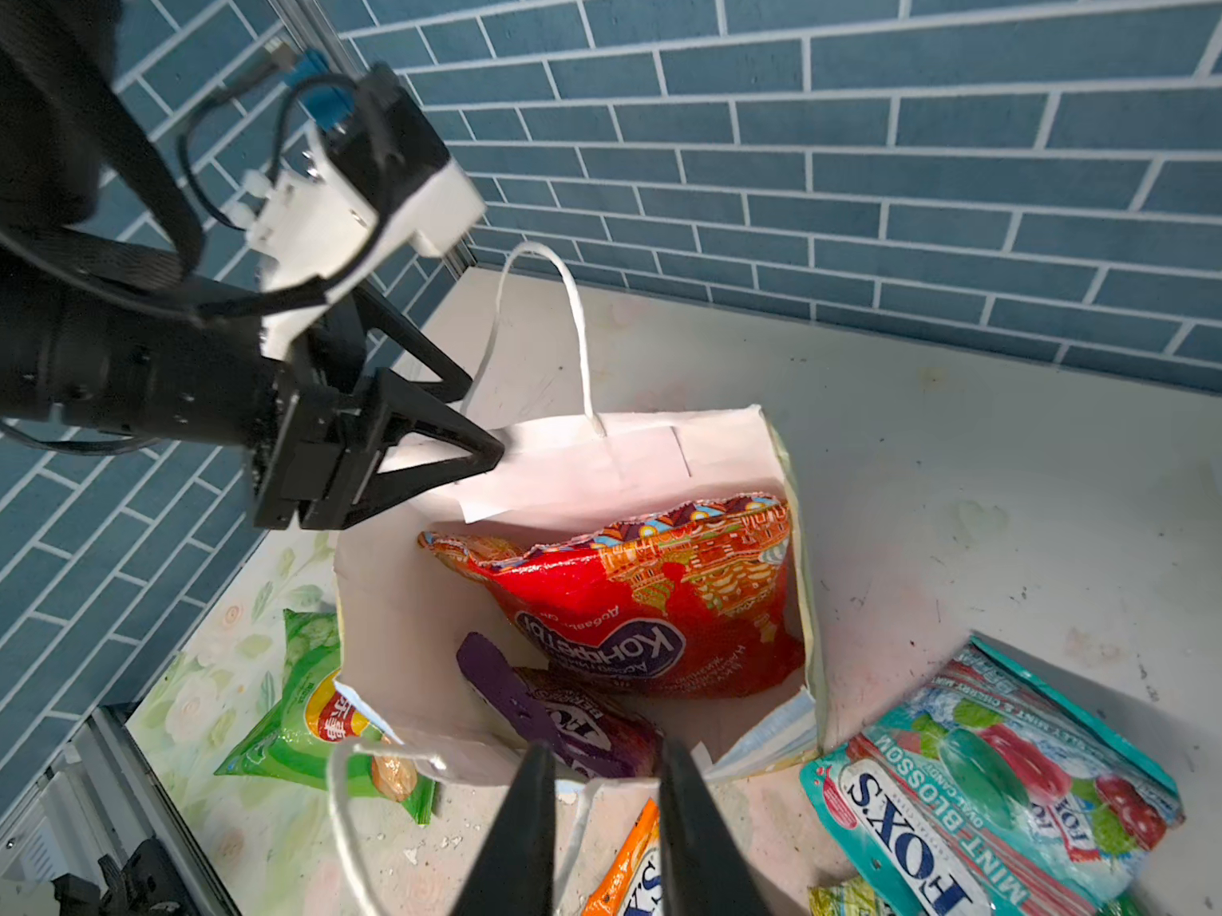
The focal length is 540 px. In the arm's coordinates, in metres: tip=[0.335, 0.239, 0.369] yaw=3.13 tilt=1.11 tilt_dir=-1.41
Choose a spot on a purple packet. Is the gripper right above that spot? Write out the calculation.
Purple packet: at (603, 724)
Spot straight below the gripper: (764, 839)
Offset right in the picture ≈ -0.082 m
Offset up in the picture ≈ 0.054 m
Picture right, in the arm's axes = (cos(yaw), sin(yaw)) = (cos(3.13), sin(3.13)) = (-1.000, 0.012)
Picture up, in the arm's axes = (-sin(yaw), cos(yaw)) = (-0.012, -1.000)
Move = offset right · picture right + offset up · picture up = -0.082 · (-1.000, 0.012) + 0.054 · (-0.012, -1.000) = (0.081, -0.055) m
Goal = tip + move = (0.335, 0.239) + (0.081, -0.055) = (0.416, 0.184) m
Distance to move = √(0.081² + (-0.055)²) = 0.098 m
Lined up (within 0.02 m)? 0.098 ≥ 0.02, so no
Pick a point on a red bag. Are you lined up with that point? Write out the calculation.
Red bag: at (650, 605)
Spot straight below the gripper: (764, 839)
Offset right in the picture ≈ -0.034 m
Offset up in the picture ≈ 0.103 m
Picture right, in the arm's axes = (cos(yaw), sin(yaw)) = (cos(3.13), sin(3.13)) = (-1.000, 0.012)
Picture up, in the arm's axes = (-sin(yaw), cos(yaw)) = (-0.012, -1.000)
Move = offset right · picture right + offset up · picture up = -0.034 · (-1.000, 0.012) + 0.103 · (-0.012, -1.000) = (0.033, -0.103) m
Goal = tip + move = (0.335, 0.239) + (0.033, -0.103) = (0.368, 0.136) m
Distance to move = √(0.033² + (-0.103)²) = 0.108 m
Lined up (within 0.02 m)? 0.108 ≥ 0.02, so no
